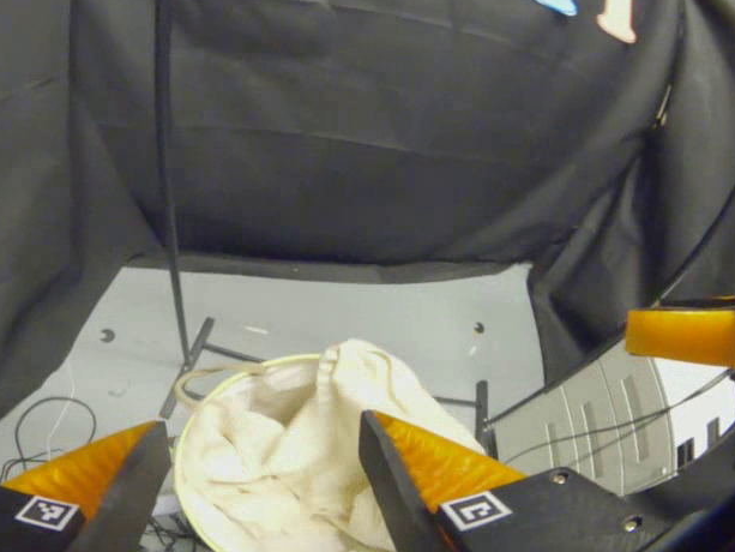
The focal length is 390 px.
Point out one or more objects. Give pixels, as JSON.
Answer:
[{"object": "laundry hamper", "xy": [218, 538]}]

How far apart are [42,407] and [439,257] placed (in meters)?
1.461

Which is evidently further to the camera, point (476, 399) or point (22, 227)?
point (476, 399)

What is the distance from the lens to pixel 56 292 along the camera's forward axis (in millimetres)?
909

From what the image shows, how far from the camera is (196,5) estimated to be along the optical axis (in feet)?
1.906

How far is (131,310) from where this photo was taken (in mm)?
1118

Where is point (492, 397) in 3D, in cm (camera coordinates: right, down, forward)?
(44.5, 46.2, 120.2)

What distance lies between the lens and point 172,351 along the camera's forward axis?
1070mm

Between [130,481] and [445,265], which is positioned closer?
[130,481]

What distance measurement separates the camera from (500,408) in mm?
1185

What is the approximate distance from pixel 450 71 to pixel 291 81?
16.04 inches

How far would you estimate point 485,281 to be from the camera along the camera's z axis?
4.890 ft

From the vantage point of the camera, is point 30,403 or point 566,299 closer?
point 30,403

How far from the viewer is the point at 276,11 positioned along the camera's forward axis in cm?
64.5

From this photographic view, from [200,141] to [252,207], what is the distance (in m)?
0.277

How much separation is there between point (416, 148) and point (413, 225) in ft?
1.013

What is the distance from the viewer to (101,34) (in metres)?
0.548

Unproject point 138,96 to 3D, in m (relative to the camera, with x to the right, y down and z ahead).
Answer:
(-0.530, -0.498, 0.709)
